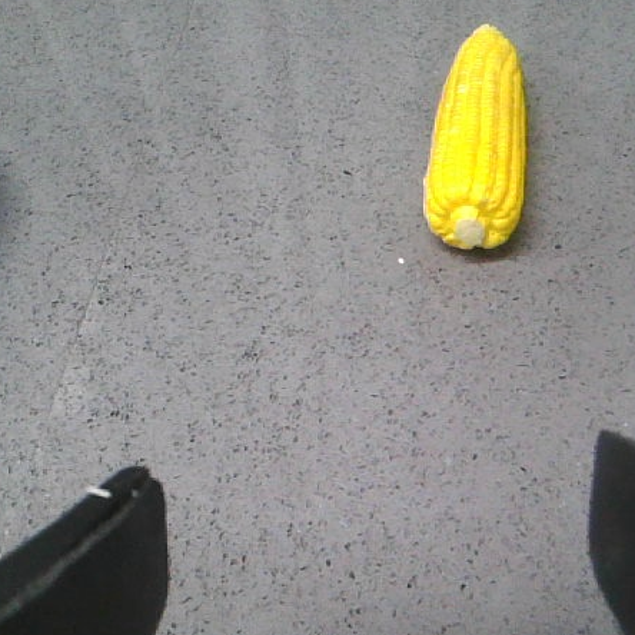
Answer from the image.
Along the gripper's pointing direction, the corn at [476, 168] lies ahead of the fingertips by 25 cm.
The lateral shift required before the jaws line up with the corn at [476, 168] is 5 cm right.
